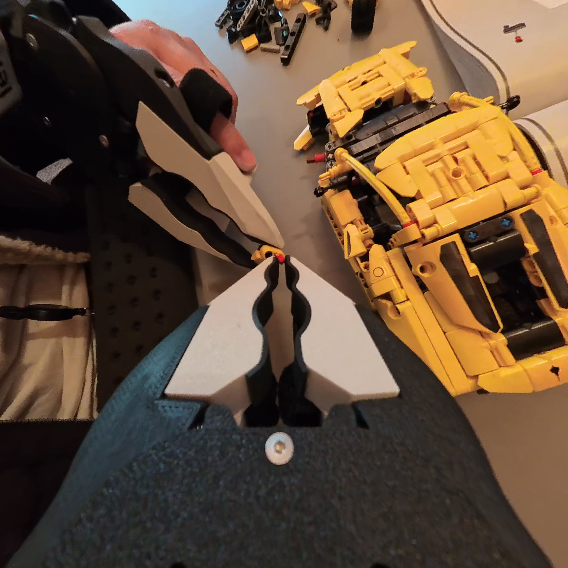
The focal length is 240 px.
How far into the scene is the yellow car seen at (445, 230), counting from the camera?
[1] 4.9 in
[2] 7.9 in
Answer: 1
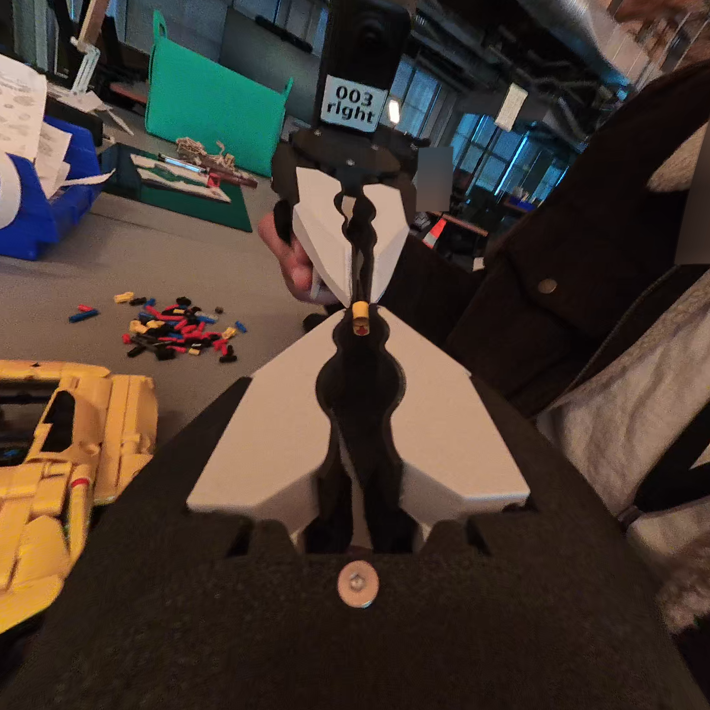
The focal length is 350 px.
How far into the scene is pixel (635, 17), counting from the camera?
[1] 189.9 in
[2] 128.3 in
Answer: 2
